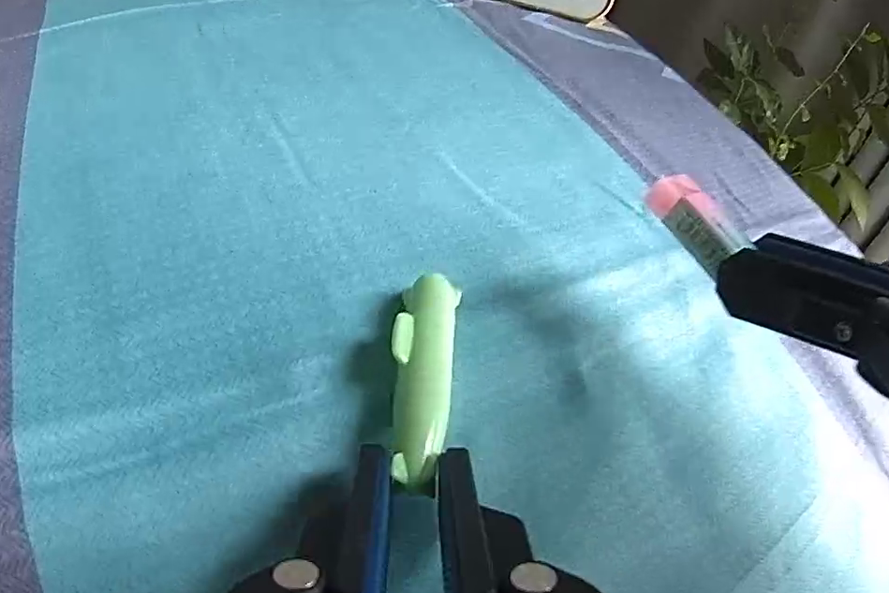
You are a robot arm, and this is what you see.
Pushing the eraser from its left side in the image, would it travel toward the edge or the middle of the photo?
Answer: the edge
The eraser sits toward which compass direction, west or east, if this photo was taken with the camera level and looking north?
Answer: east
